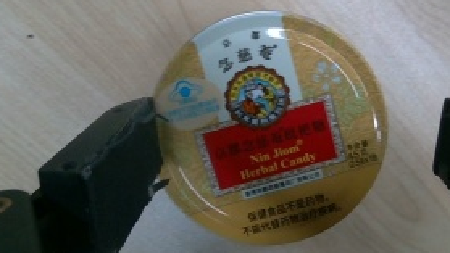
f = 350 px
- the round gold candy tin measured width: 5.5 centimeters.
